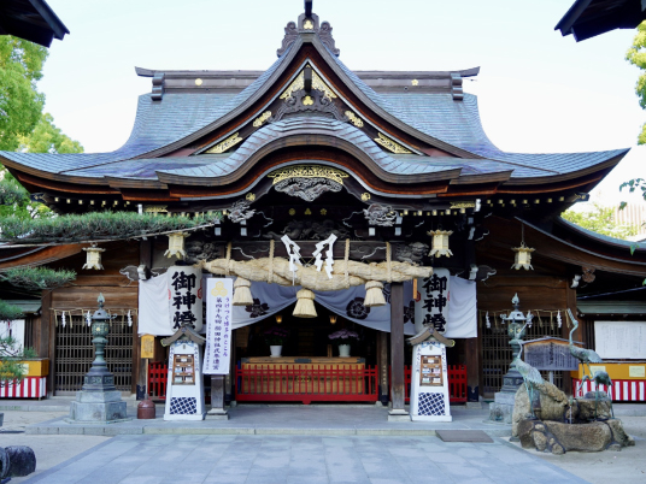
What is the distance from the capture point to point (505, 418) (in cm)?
1132

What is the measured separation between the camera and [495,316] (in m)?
14.7

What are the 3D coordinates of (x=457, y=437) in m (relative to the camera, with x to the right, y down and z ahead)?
(2.22, 3.24, 10.23)

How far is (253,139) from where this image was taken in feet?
39.1

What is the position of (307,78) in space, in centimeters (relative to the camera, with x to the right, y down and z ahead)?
(-32, -343, 1309)

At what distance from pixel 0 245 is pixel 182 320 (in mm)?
5090

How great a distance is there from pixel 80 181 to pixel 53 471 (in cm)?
642

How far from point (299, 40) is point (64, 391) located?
971cm

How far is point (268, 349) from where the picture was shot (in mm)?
16104

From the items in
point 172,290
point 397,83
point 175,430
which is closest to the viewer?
point 175,430

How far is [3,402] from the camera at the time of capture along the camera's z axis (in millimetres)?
13846

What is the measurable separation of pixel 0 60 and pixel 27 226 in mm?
14813

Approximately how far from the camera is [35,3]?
5.84 meters

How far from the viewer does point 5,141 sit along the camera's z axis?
1919 cm

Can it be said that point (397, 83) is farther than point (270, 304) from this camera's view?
Yes

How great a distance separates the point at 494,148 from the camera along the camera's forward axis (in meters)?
15.7

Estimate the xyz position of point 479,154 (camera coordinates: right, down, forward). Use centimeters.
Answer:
(371, -208, 1477)

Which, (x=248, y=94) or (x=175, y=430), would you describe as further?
(x=248, y=94)

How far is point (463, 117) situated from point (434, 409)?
355 inches

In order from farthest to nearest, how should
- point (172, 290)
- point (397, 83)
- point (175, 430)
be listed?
point (397, 83) > point (172, 290) > point (175, 430)

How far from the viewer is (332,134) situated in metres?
11.2

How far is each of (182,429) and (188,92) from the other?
1120 centimetres

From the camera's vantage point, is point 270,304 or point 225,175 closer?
point 225,175
